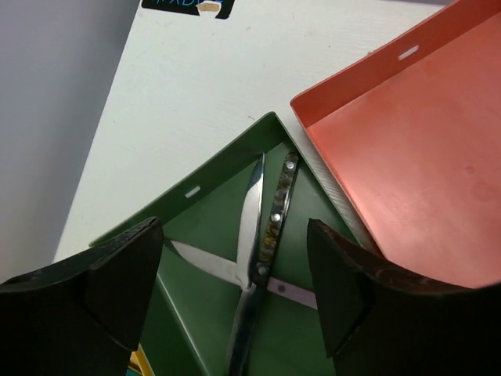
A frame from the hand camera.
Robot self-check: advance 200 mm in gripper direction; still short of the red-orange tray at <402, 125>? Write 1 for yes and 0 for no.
0
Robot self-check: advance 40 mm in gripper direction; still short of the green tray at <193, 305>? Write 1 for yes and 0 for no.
0
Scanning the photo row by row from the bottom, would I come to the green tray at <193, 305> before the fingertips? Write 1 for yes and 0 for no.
1
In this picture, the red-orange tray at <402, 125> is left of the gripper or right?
Right
